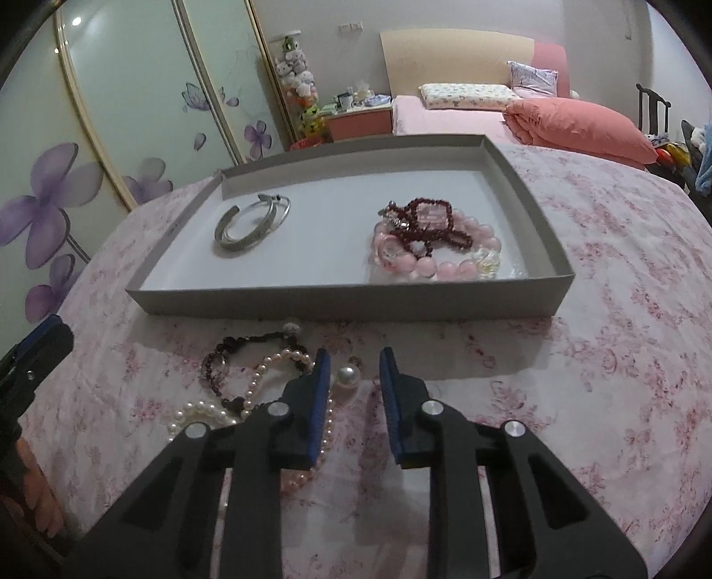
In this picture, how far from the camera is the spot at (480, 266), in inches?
~6.2 inches
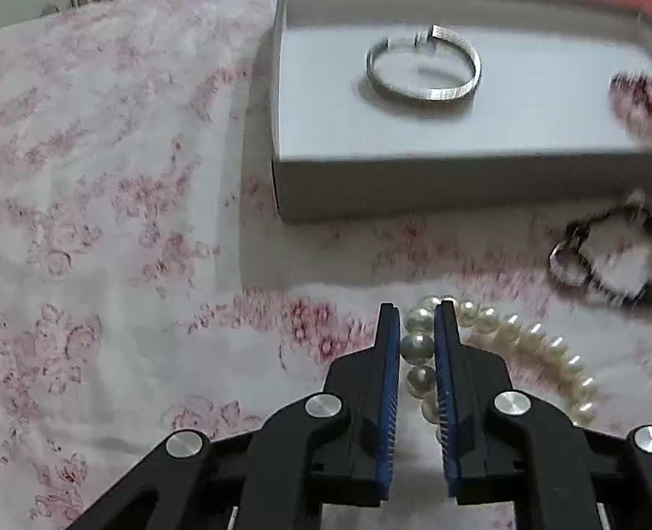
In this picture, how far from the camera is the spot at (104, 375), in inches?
~5.9 inches
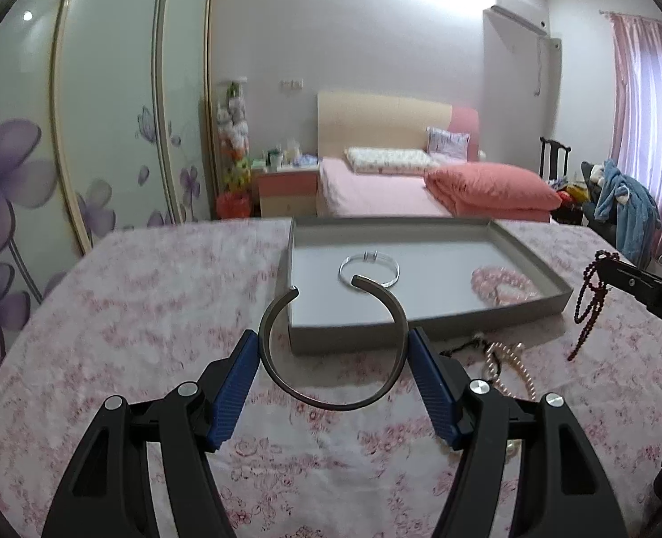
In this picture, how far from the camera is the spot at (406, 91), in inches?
~76.4 inches
